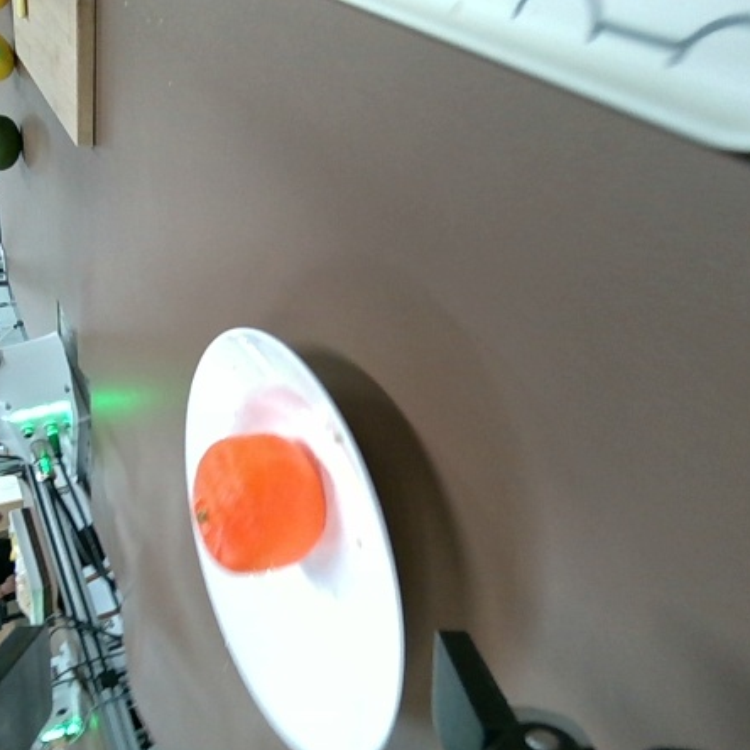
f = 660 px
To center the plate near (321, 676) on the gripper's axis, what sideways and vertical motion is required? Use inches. It's 1.1 in right and 3.7 in down in the gripper's frame.
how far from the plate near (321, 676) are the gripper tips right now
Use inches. I'd put it at 7.1 in.
